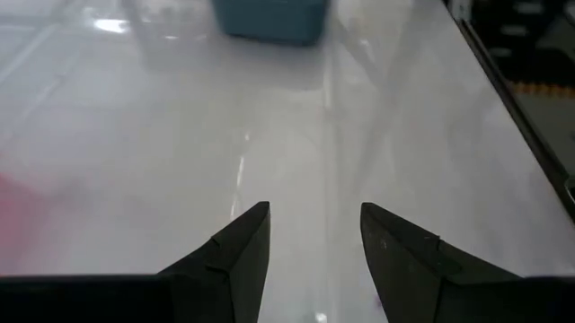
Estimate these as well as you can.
What is the depth separation between the surface at <284, 278> and the surface at <550, 21>, the farther of the two (inches)?
Answer:
12.2 inches
Let me know the depth of the surface at <76, 272>. Report lengths in inches.
Answer:
7.7 inches
please estimate depth for the surface at <515, 224>
Report lengths in inches.
Answer:
9.1 inches
